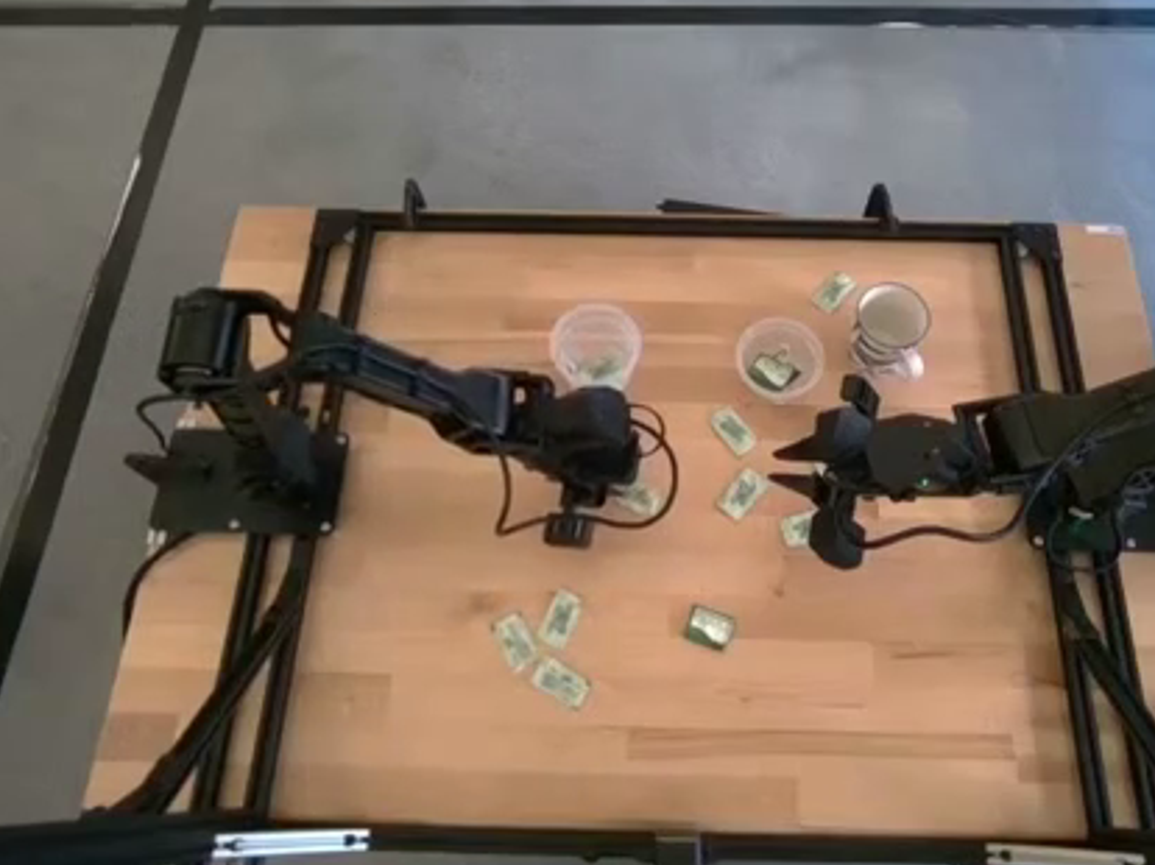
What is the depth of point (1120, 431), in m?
0.727
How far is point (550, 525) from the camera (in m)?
0.954
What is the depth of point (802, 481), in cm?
87.4
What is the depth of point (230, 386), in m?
0.681
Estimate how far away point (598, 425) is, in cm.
84.2
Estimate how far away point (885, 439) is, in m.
0.743
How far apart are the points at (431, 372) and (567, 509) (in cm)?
24.3
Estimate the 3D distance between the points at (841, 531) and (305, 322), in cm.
49.5
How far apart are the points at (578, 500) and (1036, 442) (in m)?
0.471
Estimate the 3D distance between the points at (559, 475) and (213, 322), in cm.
37.5
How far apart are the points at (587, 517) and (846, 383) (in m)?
0.305
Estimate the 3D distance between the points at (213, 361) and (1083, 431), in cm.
69.6
